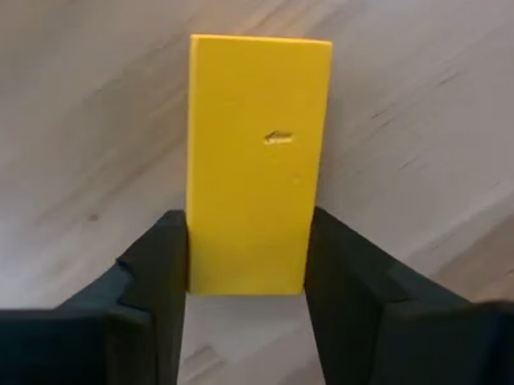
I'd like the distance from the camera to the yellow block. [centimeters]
Around 8.9 cm

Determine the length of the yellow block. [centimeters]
Around 5.8 cm

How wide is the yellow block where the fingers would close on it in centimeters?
Around 2.8 cm

